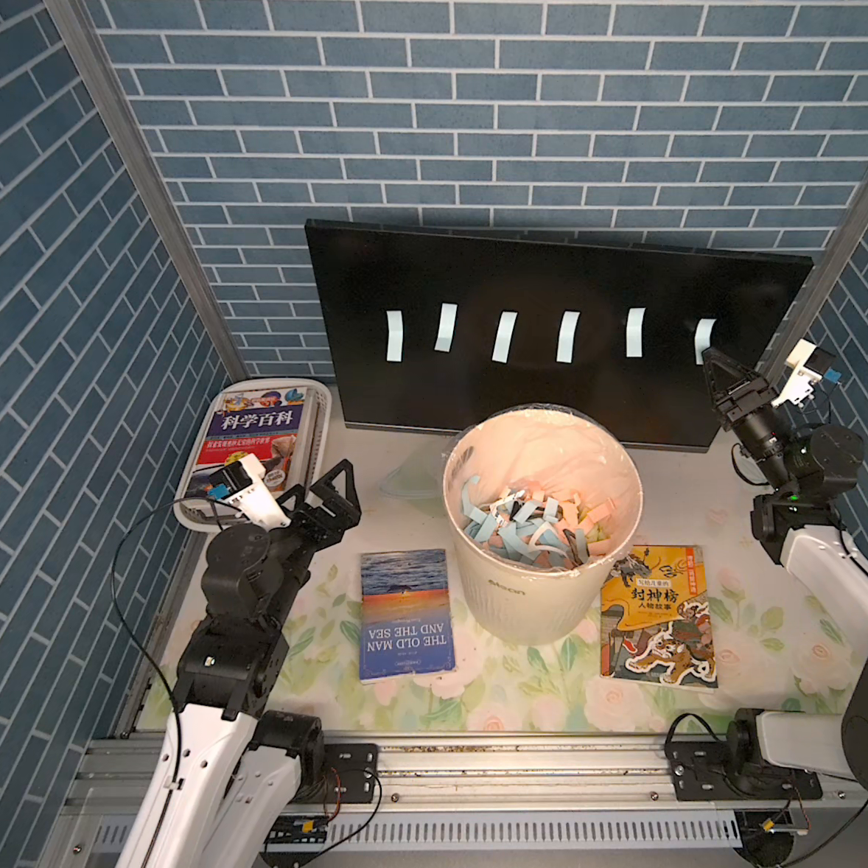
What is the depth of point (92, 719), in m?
0.777
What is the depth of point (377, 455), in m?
1.097
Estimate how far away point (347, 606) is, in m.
0.906
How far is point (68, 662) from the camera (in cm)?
72.7
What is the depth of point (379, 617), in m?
0.882
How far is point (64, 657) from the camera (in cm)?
71.7
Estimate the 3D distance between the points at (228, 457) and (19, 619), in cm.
37.0
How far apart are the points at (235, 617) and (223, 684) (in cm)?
5.8
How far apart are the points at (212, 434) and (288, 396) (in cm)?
15.0
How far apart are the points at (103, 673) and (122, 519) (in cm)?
22.4
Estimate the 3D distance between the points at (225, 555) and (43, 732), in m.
0.454
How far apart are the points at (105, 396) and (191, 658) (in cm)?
49.2
